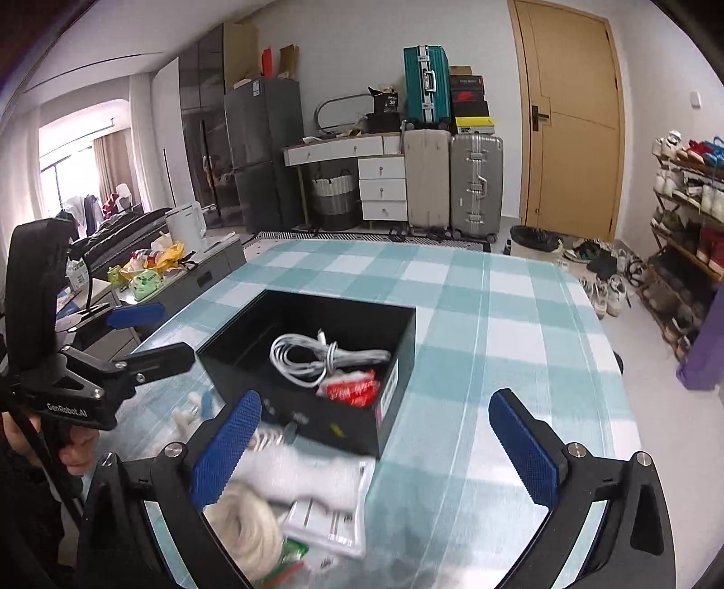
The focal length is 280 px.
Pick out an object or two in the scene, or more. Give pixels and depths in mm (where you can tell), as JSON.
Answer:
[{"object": "cluttered side cabinet", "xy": [181, 272], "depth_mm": 897}, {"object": "rope coil", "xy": [244, 521]}, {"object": "box", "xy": [340, 303], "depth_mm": 286}, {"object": "white cloth", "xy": [307, 472], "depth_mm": 189}]

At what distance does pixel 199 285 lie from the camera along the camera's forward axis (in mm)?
990

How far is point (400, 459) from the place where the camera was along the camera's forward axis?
214 mm

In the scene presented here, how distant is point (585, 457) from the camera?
0.181ft

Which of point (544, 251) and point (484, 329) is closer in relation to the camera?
point (484, 329)

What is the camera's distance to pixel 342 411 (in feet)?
0.592

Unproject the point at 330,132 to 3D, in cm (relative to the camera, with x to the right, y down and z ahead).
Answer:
(-40.0, -163.4, 210.7)

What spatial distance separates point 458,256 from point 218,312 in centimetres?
47.7

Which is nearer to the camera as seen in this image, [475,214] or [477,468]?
[477,468]

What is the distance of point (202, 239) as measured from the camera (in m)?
1.075

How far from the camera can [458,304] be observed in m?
0.411

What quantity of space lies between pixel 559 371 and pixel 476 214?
68.38 inches

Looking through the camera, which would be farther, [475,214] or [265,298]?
[475,214]

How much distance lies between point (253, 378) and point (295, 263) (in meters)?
0.433

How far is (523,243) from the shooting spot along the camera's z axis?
3.696 ft

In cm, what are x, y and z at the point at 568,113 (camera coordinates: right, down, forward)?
(147.2, -152.2, 129.9)

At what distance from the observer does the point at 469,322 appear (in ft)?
1.219

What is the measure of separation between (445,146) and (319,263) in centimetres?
157.3
